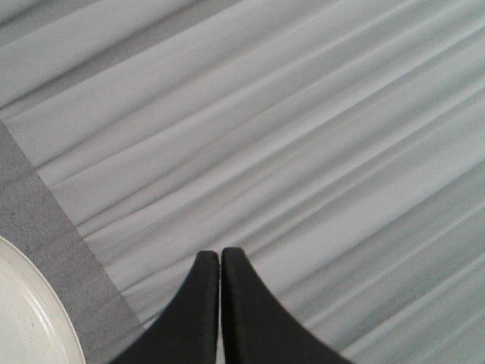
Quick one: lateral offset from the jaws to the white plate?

Left 0.169 meters

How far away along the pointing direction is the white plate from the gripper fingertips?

0.178 meters

